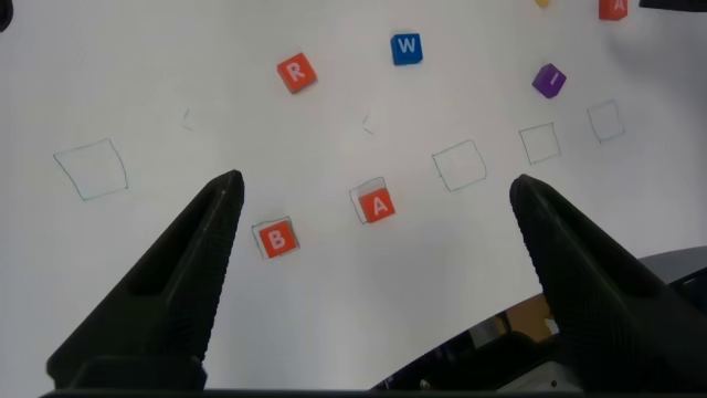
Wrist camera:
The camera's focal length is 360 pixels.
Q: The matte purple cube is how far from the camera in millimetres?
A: 435
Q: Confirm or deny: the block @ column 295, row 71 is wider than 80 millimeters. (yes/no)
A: no
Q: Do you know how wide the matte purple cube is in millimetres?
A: 34
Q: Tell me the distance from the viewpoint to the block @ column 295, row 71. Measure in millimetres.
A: 363
